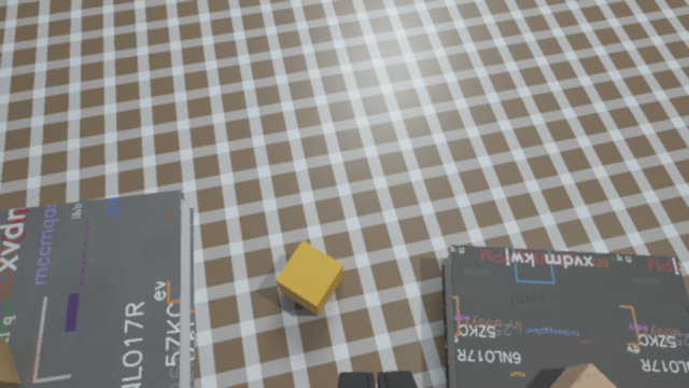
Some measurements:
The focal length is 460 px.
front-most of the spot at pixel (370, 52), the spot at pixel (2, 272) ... The spot at pixel (2, 272).
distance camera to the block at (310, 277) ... 24.0 centimetres.
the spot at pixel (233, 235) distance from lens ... 27.7 centimetres.
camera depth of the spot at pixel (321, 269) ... 24.2 centimetres.
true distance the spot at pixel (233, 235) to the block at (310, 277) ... 6.4 centimetres.
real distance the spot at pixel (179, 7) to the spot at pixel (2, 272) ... 22.3 centimetres.
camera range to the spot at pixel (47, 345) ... 22.3 centimetres.
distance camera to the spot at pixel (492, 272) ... 24.5 centimetres.
